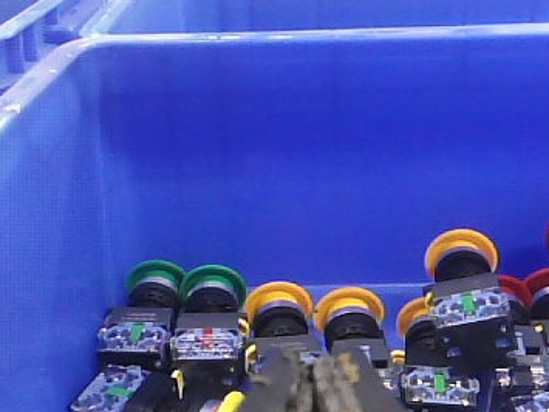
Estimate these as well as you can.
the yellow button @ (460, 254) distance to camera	39.0 centimetres.
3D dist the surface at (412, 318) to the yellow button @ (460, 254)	4.5 centimetres.
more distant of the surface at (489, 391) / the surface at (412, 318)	The surface at (412, 318).
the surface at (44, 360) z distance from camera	32.4 centimetres.
